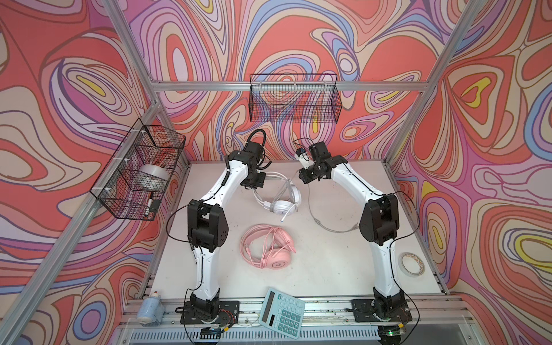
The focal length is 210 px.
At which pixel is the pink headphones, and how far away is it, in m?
(282, 247), 0.776 m
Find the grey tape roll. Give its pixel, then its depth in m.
(152, 176), 0.712 m
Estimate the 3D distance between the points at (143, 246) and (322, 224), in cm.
77.6
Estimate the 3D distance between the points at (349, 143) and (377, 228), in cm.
73.2
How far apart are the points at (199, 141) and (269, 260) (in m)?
0.757
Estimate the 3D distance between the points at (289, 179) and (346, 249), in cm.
38.6
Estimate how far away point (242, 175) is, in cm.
65.4
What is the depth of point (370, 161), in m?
1.292
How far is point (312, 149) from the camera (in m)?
0.807
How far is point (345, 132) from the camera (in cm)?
115.3
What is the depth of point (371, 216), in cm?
56.2
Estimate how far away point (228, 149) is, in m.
1.216
